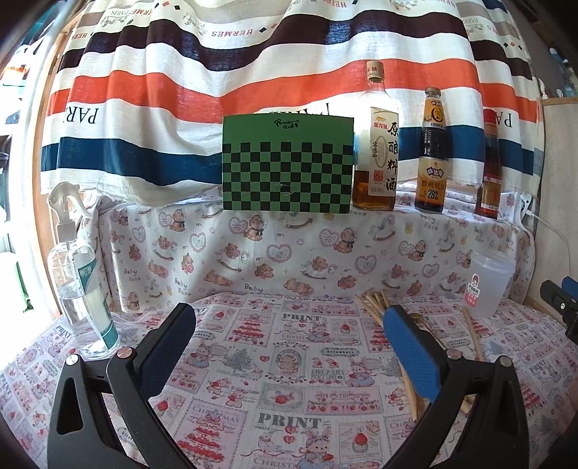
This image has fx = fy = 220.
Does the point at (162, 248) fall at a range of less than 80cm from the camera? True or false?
true
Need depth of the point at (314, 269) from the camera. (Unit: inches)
about 13in
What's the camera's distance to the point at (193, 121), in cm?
about 31cm
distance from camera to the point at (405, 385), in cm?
about 17cm
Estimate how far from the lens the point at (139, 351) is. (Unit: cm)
about 6cm
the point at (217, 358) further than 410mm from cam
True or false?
false
